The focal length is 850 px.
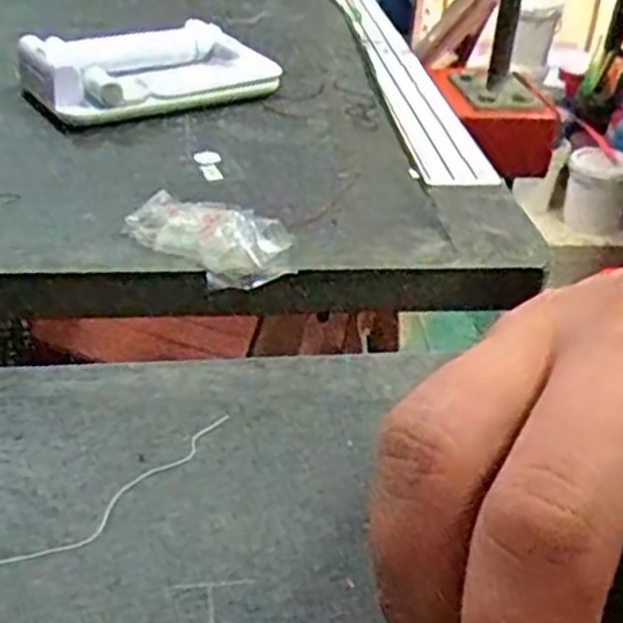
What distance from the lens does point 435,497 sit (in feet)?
0.448

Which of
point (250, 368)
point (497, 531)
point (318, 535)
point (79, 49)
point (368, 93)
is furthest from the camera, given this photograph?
point (368, 93)

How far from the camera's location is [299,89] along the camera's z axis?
41.3 cm

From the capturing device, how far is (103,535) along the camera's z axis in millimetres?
187

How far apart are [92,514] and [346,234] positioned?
0.477 feet

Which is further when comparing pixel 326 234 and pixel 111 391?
pixel 326 234

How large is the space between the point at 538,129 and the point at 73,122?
0.253 m

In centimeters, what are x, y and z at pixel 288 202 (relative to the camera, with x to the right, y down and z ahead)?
(-0.9, -4.1, 32.1)

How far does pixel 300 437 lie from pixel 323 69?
0.273 metres

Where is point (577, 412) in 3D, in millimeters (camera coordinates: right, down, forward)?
(41, 16, 133)

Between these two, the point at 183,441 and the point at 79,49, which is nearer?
the point at 183,441

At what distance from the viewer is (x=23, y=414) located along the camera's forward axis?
21.6 cm

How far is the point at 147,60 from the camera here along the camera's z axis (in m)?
0.380

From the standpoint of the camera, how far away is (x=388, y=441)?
14.3 centimetres

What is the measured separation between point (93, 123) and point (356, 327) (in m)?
0.154

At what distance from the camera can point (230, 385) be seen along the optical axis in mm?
231

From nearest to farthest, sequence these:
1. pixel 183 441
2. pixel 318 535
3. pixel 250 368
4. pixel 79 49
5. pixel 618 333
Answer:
pixel 618 333
pixel 318 535
pixel 183 441
pixel 250 368
pixel 79 49

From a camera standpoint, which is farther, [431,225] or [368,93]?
[368,93]

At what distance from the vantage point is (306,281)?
0.279 meters

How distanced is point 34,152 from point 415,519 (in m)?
0.262

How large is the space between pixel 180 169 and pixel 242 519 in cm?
17.7

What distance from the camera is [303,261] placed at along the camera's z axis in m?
0.282

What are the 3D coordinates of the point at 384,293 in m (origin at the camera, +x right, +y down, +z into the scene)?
(0.025, -0.006, 0.288)
